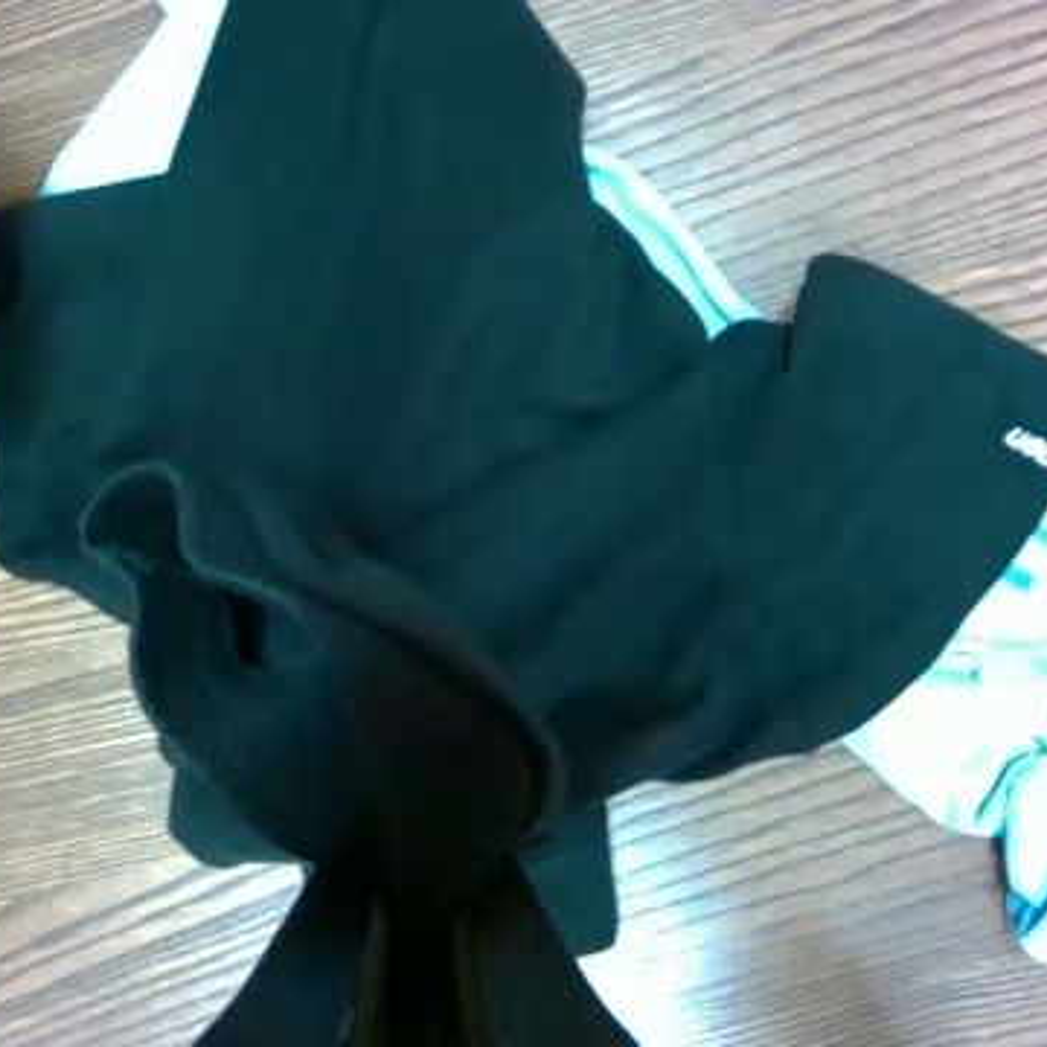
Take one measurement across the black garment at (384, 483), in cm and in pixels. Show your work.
Actual size ≈ 38.2 cm
Edges: (52, 198), (719, 770)
Size in pixels = √((719 - 52)² + (770 - 198)²) = 879 px
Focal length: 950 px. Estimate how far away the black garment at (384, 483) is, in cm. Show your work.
Distance from the camera = focal length × actual size / size in pixels = 950 × 38.2 / 879 = 41.3 cm
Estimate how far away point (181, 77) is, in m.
0.424
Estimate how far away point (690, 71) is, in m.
0.403
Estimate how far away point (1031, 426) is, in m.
0.367
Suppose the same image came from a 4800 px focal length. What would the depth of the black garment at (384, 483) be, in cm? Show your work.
Distance from the camera = focal length × actual size / size in pixels = 4800 × 38.2 / 879 = 208.6 cm
